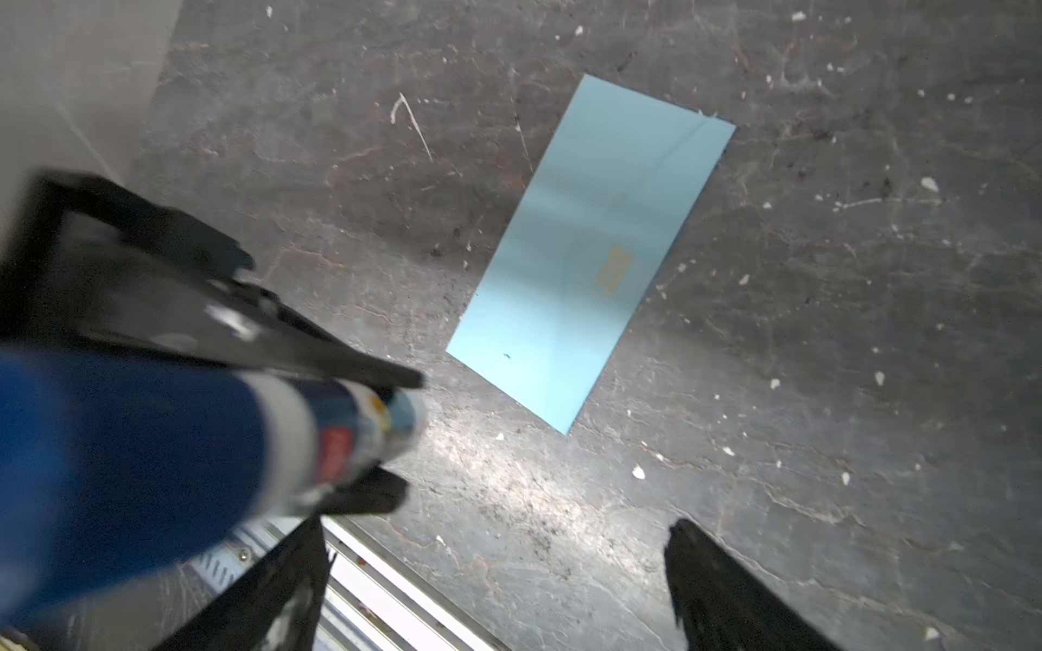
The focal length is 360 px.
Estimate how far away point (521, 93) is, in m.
0.286
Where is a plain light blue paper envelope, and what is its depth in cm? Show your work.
Location: (592, 248)
Edges: (517, 209), (652, 281)
Span in pixels = √((652 − 517)² + (281 − 209)²) = 153 px
Real span ≈ 11.0 cm
Distance = focal length × real span / span in pixels = 360 × 11.0 / 153 = 25.9 cm
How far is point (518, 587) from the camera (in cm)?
26.3
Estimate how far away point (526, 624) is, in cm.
26.0
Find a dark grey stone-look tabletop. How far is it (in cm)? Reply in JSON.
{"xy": [845, 395], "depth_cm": 21.1}
